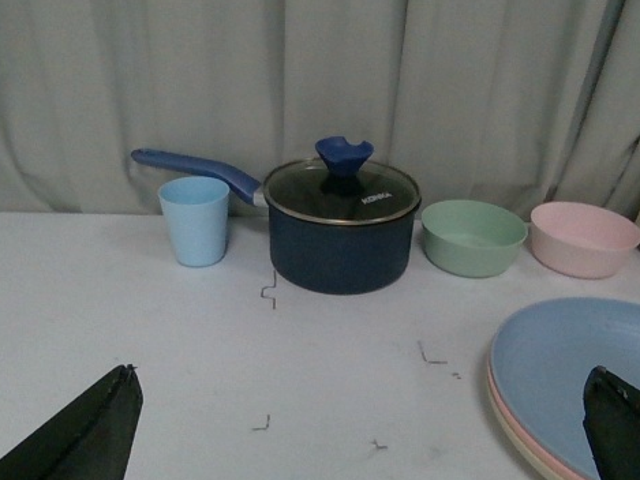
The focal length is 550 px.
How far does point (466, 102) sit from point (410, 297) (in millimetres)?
227

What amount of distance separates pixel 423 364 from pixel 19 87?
0.53m

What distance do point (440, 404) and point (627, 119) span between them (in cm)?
41.9

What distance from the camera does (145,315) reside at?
0.54 m

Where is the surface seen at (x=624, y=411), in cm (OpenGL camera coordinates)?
(5.0, -2.8, -8.9)

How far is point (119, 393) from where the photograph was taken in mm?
89

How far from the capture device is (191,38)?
0.57 meters

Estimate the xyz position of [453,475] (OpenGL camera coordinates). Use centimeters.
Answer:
(9.5, -16.7, -38.4)

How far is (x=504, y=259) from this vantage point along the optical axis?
1.974ft

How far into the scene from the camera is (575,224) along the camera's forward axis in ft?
2.24

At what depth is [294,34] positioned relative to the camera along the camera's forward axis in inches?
22.30

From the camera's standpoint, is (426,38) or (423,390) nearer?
(423,390)

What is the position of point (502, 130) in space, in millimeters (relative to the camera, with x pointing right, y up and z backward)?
(214, 128, -649)

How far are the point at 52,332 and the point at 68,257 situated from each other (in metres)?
0.14

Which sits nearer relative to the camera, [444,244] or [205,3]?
[205,3]

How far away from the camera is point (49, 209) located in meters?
0.70

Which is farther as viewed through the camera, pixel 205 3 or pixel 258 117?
pixel 258 117

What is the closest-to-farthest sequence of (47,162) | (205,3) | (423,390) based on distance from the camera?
(423,390) < (205,3) < (47,162)

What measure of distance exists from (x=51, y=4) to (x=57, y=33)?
28 mm

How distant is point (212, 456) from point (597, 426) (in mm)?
344

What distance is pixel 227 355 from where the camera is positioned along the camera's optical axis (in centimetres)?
48.9

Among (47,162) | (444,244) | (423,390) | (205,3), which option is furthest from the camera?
(47,162)

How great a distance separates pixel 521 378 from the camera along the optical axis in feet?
1.47
